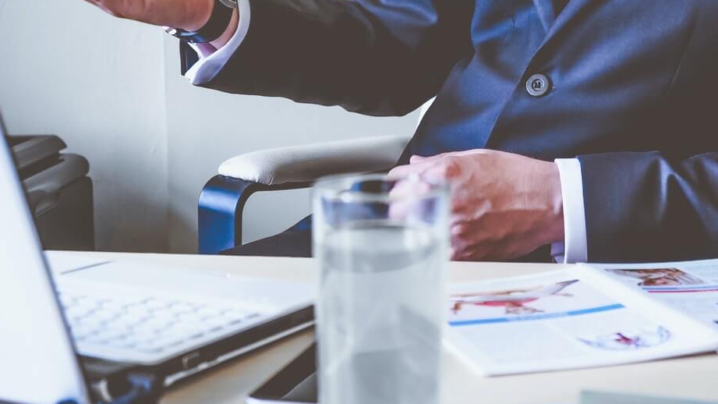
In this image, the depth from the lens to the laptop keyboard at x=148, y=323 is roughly 894 millimetres.
